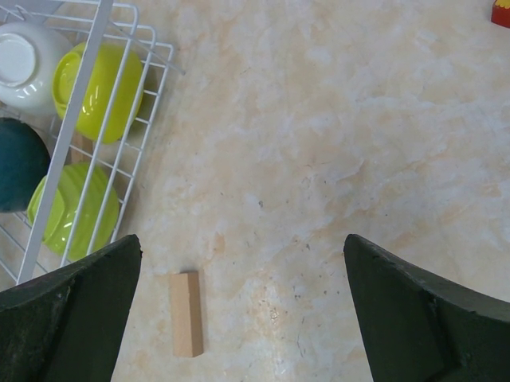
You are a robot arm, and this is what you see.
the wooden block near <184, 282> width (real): 3 cm
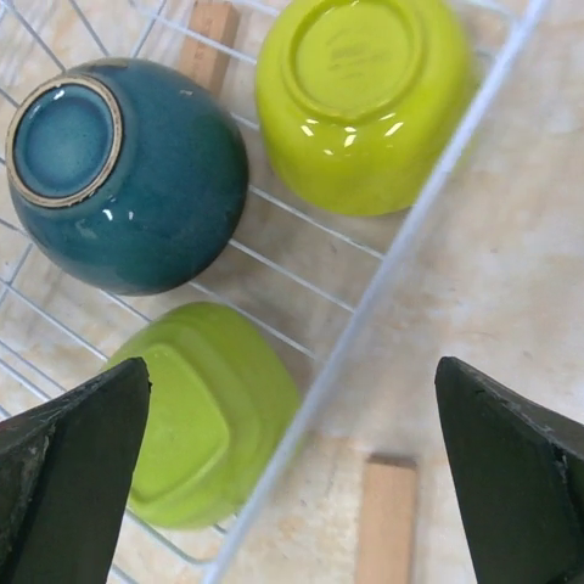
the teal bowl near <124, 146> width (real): 11 cm
